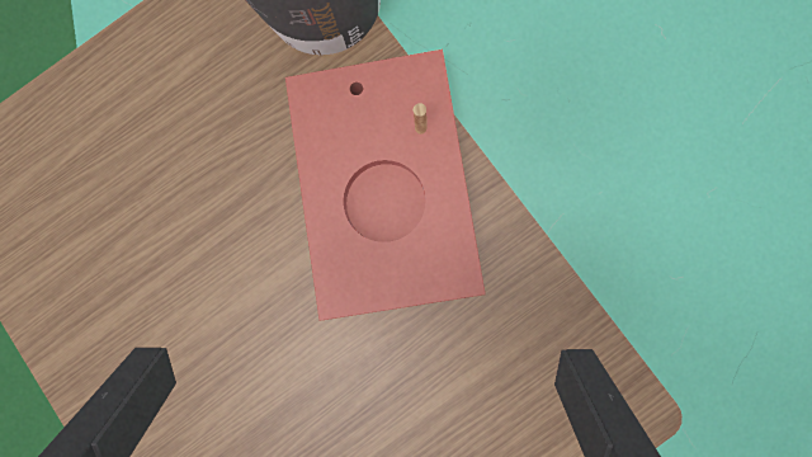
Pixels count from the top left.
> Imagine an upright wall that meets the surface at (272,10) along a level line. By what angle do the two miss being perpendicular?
84 degrees
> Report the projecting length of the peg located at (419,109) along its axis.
3.3cm
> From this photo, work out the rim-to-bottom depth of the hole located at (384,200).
1.1cm
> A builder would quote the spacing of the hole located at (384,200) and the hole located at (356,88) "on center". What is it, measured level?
7.4cm
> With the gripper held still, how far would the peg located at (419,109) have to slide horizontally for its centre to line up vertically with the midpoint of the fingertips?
11.3cm
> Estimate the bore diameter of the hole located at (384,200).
5.1cm
